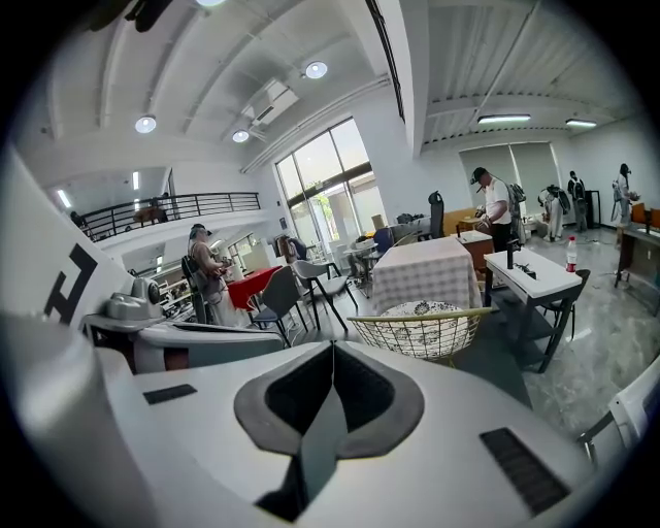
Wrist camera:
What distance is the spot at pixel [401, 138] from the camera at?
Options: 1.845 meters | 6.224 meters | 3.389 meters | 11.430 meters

3.389 meters

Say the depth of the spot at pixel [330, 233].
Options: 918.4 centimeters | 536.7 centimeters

536.7 centimeters

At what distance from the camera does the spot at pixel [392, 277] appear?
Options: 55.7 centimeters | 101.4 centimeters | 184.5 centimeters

101.4 centimeters

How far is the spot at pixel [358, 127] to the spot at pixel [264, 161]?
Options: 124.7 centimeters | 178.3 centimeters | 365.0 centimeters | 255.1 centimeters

365.0 centimeters

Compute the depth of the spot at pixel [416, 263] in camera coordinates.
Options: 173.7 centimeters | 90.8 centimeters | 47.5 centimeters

90.8 centimeters

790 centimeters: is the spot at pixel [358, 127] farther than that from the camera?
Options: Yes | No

No

